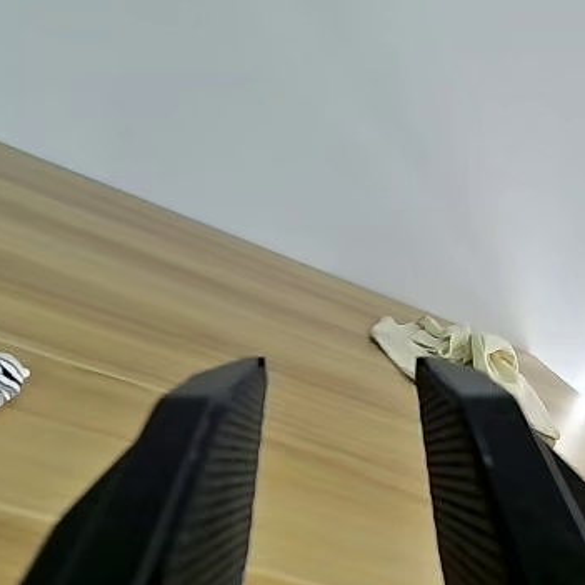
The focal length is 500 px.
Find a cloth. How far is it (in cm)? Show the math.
Location: (409, 342)
Edges: (376, 321), (537, 395)
Size in pixels = √((537 - 376)² + (395 - 321)²) = 177 px
True size ≈ 22.2 cm
Depth = focal length · true size / size in pixels = 500 · 22.2 / 177 = 62.7 cm
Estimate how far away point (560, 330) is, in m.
0.83
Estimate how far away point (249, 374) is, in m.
0.08
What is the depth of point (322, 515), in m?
0.28
